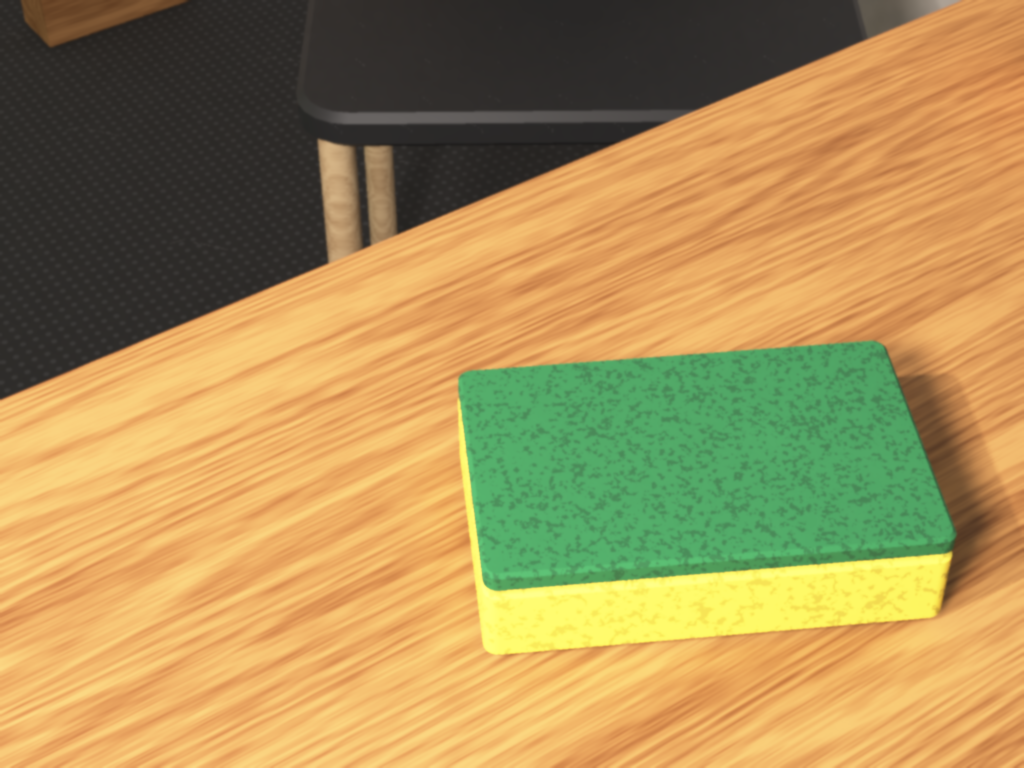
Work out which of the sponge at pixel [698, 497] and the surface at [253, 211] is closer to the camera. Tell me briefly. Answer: Should be the sponge at pixel [698, 497].
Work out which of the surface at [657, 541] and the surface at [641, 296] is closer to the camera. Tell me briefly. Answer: Should be the surface at [657, 541].
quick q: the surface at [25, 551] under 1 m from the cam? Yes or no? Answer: Yes
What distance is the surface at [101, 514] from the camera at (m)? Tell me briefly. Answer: I'd estimate 0.496 m.
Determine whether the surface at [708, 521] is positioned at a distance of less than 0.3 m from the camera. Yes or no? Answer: No
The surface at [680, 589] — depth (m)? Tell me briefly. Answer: 0.449 m or so.
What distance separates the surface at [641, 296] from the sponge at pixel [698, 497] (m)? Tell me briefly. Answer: Somewhere around 0.115 m.
